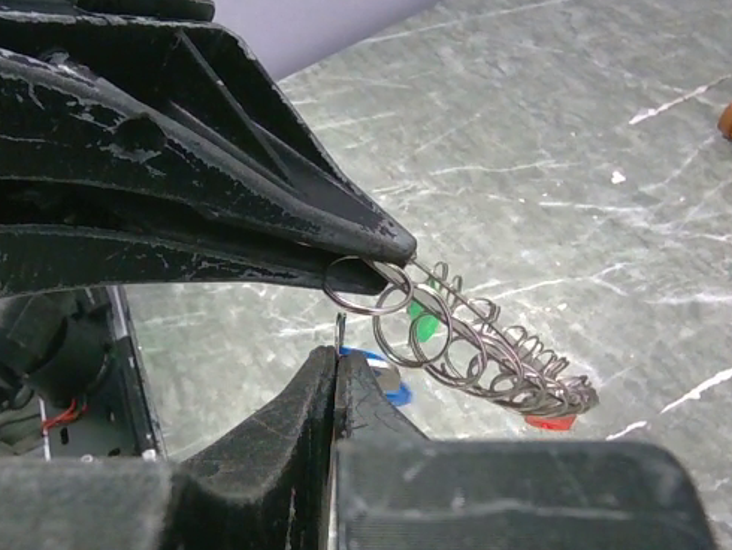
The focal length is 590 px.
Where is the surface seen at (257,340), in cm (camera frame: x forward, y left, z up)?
(49.0, 9.1, -5.4)

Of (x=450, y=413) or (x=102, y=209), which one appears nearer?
(x=102, y=209)

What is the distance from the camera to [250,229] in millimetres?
141

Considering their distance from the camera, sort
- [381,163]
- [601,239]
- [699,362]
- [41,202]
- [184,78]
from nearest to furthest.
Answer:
[41,202]
[184,78]
[699,362]
[601,239]
[381,163]

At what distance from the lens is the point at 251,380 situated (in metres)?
0.471

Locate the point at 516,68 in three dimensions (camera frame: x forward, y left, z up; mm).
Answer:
(602, -153, 210)

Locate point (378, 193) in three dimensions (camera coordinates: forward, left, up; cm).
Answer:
(54.9, -1.2, 7.5)

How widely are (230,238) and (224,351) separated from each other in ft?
1.219

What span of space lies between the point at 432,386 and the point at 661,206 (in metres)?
0.239

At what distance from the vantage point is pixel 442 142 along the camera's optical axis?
567 mm

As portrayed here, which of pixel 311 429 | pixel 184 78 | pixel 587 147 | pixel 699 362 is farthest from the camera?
pixel 587 147

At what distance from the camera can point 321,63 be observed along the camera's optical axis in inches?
26.48

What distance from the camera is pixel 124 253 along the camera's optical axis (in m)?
0.124

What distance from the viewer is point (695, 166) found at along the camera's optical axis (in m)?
0.492

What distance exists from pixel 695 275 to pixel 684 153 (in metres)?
0.124

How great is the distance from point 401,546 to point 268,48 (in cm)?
70.9

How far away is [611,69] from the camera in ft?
1.878

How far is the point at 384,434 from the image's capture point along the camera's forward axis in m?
0.089

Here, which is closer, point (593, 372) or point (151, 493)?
point (151, 493)

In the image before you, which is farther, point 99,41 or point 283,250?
point 283,250

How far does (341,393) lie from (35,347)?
36.5cm

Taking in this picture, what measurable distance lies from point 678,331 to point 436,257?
190 mm

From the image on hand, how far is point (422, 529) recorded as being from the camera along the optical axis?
31mm
